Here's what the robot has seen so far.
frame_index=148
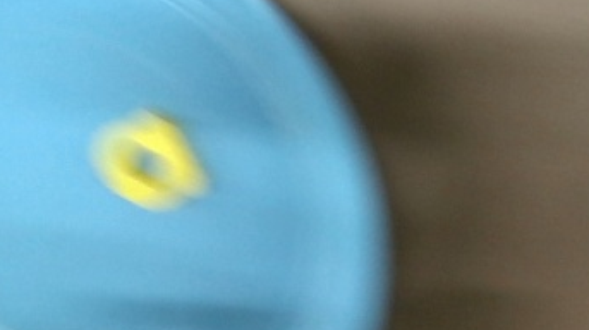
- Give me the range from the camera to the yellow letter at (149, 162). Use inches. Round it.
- 8 inches.
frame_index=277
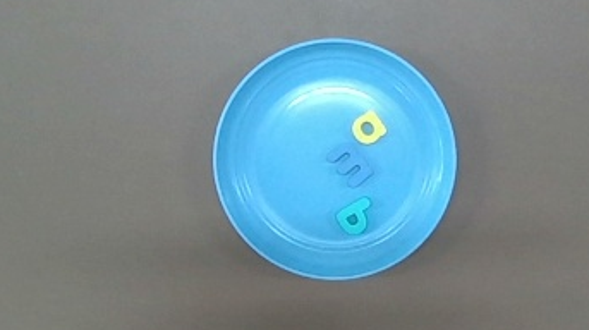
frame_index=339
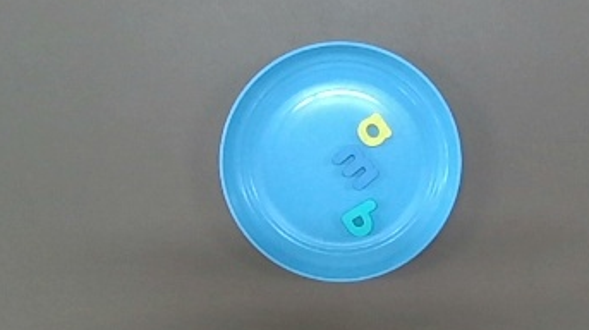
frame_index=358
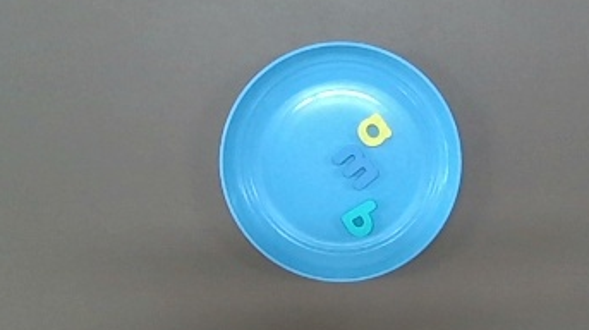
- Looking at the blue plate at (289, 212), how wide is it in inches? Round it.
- 8 inches.
